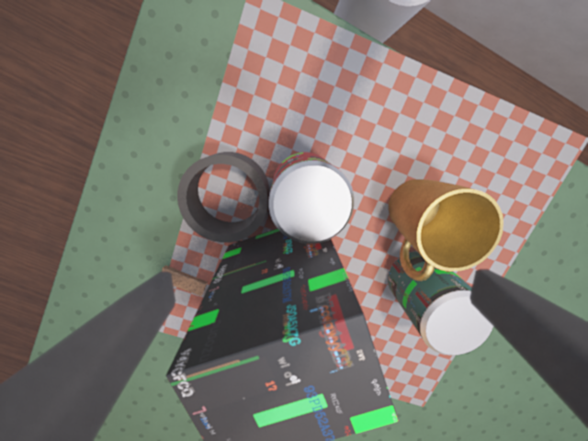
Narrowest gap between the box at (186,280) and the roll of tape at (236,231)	7.6 centimeters
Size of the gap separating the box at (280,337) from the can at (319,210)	0.5 centimeters
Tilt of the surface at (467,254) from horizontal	89 deg
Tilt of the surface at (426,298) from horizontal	90 deg
